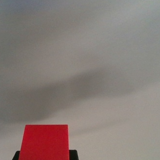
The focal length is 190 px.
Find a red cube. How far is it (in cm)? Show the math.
Location: (44, 152)
Endpoints: (19, 156), (68, 155)
Size in the image = √((68 − 19)² + (156 − 155)²) = 49 px
True size ≈ 3.6 cm
Distance = focal length × true size / size in the image = 190 × 3.6 / 49 = 14.0 cm
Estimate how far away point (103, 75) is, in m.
0.21
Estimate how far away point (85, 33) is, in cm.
17.6
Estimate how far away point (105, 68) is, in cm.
20.0
